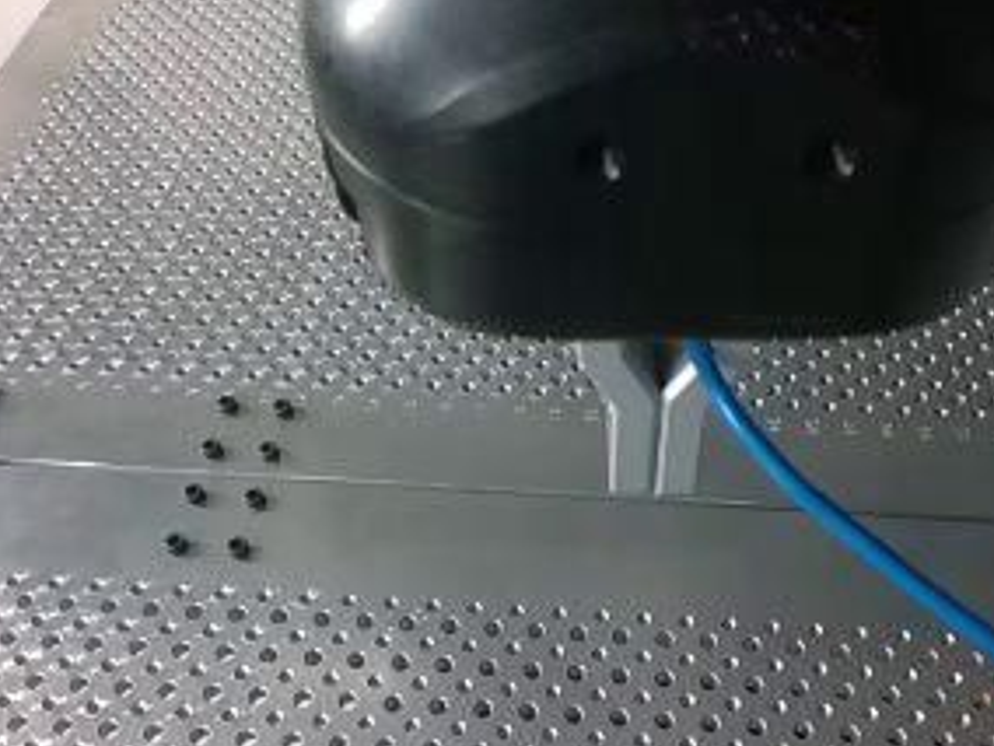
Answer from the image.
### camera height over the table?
~0.438 metres

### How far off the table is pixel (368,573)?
~0.000 metres

